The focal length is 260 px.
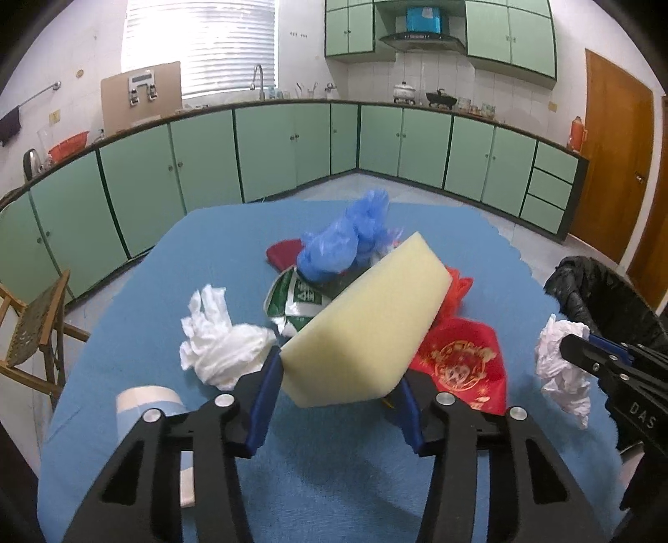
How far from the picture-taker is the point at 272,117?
1433 mm

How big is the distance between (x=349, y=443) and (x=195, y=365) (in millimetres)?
117

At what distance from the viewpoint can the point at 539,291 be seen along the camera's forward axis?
0.820 ft

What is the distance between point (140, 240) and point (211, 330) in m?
1.436

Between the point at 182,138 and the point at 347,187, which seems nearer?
the point at 182,138

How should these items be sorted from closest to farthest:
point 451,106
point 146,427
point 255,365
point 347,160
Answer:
point 146,427
point 255,365
point 451,106
point 347,160

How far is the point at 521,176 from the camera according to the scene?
143.5 cm

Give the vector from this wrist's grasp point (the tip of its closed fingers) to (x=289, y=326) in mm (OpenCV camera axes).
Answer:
(-36, -1, 73)

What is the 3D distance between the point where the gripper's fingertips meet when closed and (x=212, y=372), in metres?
0.086

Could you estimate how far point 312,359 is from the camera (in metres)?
0.093

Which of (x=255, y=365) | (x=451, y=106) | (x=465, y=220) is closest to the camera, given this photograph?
(x=255, y=365)

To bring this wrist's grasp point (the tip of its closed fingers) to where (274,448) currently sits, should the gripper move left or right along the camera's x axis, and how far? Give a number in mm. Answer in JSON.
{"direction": "left", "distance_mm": 38}

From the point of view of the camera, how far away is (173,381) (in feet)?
0.547

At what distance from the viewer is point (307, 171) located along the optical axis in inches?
75.39

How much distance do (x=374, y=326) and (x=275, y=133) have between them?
183.1 cm

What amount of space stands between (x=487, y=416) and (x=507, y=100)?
8.776 feet

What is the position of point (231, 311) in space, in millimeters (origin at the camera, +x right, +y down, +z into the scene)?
(-98, 26, 231)

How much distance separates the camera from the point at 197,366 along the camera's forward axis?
153 mm

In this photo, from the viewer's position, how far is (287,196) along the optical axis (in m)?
1.852

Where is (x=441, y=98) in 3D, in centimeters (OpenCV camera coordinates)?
(92.0, -160.4, 163.7)

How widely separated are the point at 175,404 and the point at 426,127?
7.535 ft

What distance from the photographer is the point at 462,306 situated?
23.9 centimetres

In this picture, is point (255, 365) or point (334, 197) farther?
point (334, 197)

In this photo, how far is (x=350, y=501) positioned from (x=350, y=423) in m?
0.054

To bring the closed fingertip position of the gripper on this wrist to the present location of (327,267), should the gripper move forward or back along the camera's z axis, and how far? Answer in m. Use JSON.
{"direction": "forward", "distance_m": 0.025}

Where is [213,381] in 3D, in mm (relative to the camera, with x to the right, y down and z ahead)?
(-83, 66, 153)

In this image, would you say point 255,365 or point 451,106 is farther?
point 451,106
